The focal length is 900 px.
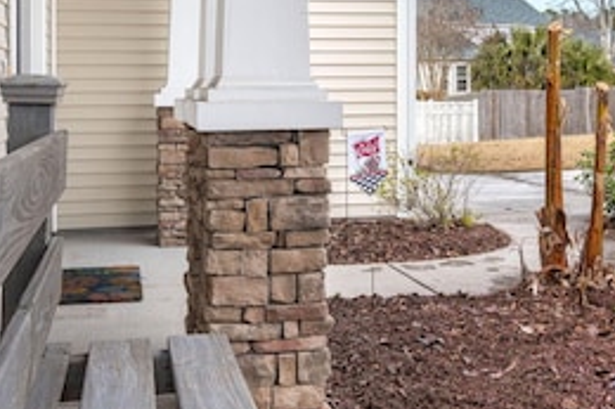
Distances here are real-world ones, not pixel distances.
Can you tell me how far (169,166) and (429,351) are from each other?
292cm

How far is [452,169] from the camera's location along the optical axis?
7.57 m

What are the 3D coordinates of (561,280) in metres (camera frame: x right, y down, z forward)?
(1.44, 0.42, 5.13)

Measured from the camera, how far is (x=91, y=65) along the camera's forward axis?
7068 millimetres

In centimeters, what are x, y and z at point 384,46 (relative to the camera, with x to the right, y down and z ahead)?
(65, -133, 745)

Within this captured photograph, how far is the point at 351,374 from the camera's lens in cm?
376

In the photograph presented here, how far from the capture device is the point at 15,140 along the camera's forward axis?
2258 millimetres

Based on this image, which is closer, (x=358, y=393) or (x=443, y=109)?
(x=358, y=393)

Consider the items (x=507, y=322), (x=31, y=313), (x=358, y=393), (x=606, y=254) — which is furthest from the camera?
(x=606, y=254)

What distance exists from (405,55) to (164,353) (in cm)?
556

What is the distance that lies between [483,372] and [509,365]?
162mm

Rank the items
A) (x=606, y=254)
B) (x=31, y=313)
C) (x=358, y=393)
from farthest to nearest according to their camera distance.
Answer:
(x=606, y=254), (x=358, y=393), (x=31, y=313)

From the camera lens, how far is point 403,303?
16.2 ft

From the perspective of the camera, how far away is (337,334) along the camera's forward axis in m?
4.32

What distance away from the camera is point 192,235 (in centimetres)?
358

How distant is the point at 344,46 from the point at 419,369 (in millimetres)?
4101

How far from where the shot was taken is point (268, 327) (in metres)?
3.08

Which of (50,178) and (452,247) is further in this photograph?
(452,247)

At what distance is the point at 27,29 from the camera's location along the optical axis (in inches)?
238

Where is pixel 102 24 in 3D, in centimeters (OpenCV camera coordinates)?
(-159, -141, 703)

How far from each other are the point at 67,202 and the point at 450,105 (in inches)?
523

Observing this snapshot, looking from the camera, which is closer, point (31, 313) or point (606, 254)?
point (31, 313)

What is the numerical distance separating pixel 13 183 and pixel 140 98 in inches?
240
